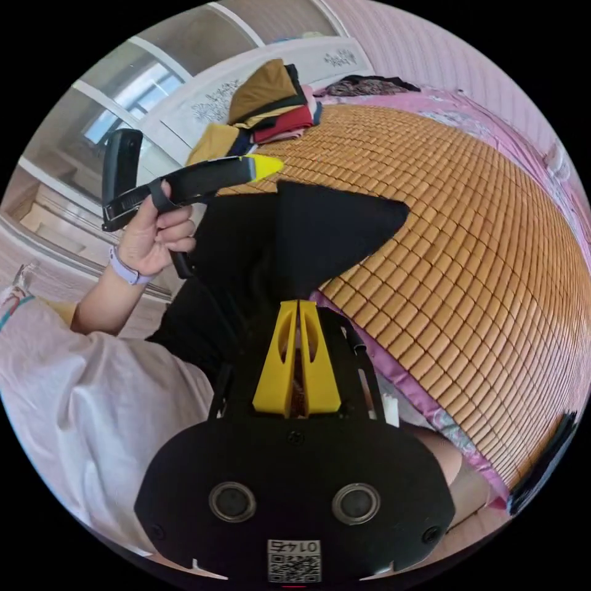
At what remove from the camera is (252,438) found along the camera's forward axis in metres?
0.04

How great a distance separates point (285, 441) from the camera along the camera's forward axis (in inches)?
1.67

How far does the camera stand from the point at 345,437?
4.3 centimetres

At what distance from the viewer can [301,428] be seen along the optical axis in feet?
0.15

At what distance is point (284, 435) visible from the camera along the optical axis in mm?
44

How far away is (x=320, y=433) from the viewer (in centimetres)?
4.4
